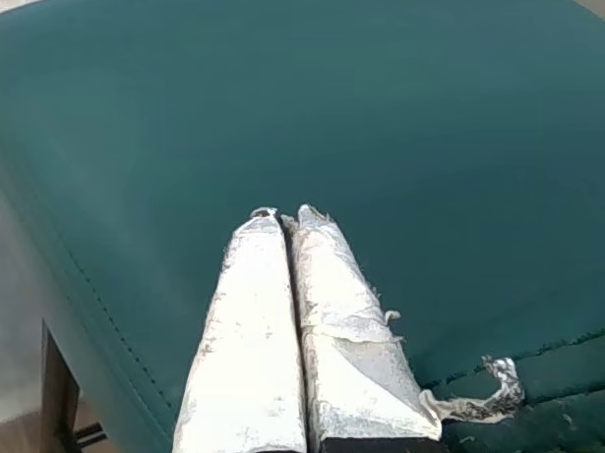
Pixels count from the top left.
How far from the camera would you say the spot at pixel [426, 14] is?
0.360 m
Depth reading at the spot at pixel [426, 168]?
0.260 m
Is the spot at pixel [353, 33] farther from the camera than the spot at pixel [257, 108], or is it the other way around?
the spot at pixel [353, 33]
Give the 3D distance separating the spot at pixel [152, 116] and the spot at pixel [257, 108].
0.043 m
What's the 3D distance the spot at pixel [426, 168] to the spot at pixel [353, 33]?
0.102 m
0.1 m — is the spot at pixel [152, 116] closer than that to the camera? Yes or no?
no
Say the depth of the spot at pixel [581, 200].
0.266 m
